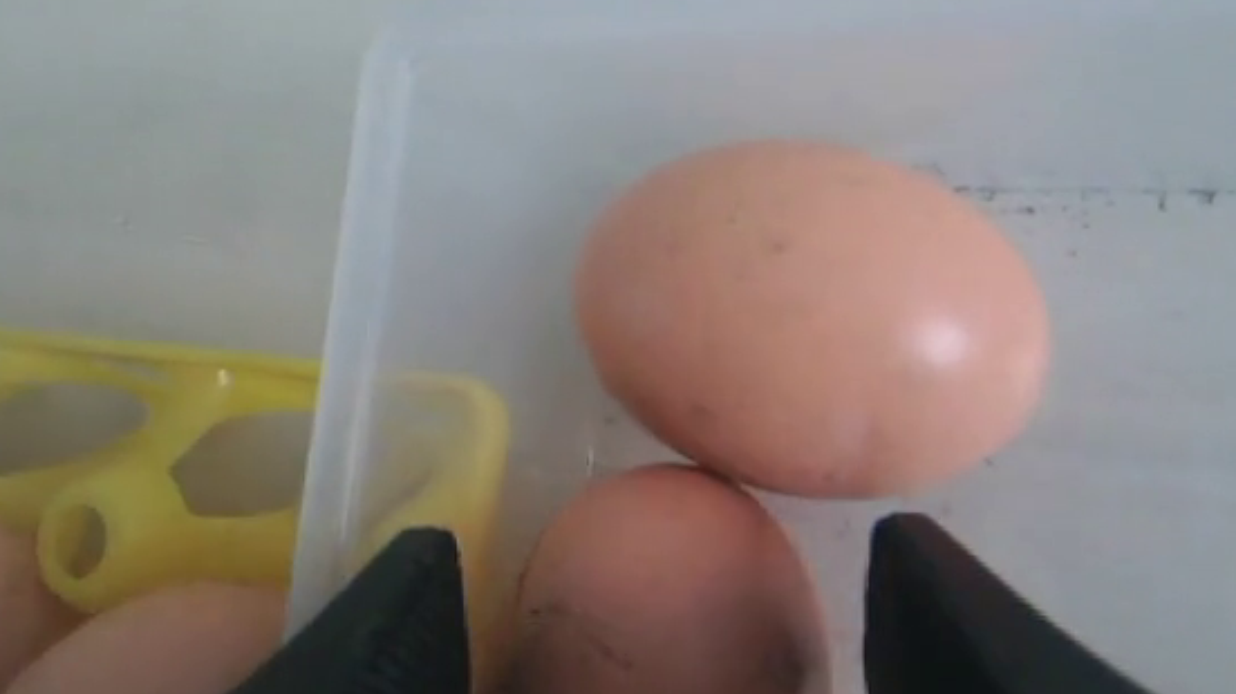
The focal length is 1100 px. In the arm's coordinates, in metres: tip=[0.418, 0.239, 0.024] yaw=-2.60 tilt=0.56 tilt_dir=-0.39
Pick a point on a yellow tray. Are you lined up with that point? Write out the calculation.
Yellow tray: pixel (202, 368)
Going straight down, the gripper lands at: (662, 604)
Offset right in the picture ≈ -0.075 m
Offset up in the picture ≈ 0.025 m
Picture right, in the arm's axes = (cos(yaw), sin(yaw)) = (cos(-2.60), sin(-2.60)) = (-0.857, -0.516)
Picture up, in the arm's axes = (-sin(yaw), cos(yaw)) = (0.516, -0.857)
Move = offset right · picture right + offset up · picture up = -0.075 · (-0.857, -0.516) + 0.025 · (0.516, -0.857) = (0.077, 0.017) m
New position = tip + move = (0.418, 0.239) + (0.077, 0.017) = (0.495, 0.256) m
Distance to move = √(0.077² + 0.017²) = 0.079 m
Lined up (within 0.02 m)? 0.079 ≥ 0.02, so no
